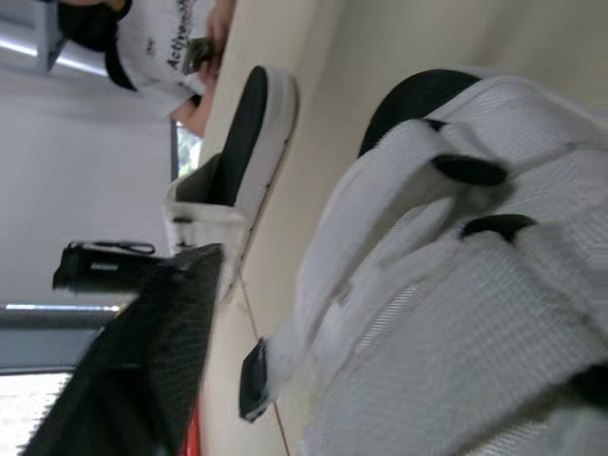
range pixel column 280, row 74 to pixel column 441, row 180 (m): 0.245
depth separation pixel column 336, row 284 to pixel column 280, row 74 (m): 0.197
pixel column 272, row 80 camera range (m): 0.286
